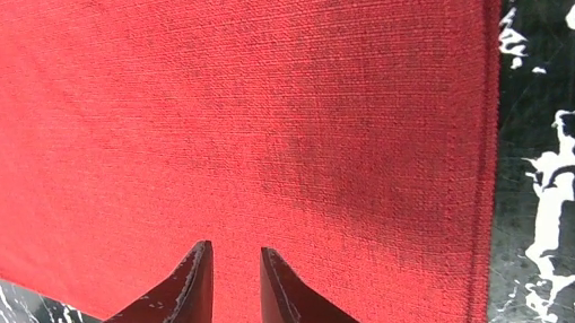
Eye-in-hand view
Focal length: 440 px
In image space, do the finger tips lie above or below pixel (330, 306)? The finger tips appear above pixel (330, 306) in the photo.
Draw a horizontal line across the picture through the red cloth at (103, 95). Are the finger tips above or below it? In the picture, the finger tips are below the red cloth at (103, 95).
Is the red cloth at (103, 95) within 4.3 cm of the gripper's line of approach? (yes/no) no
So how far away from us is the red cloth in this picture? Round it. Roughly 21 cm from the viewpoint.
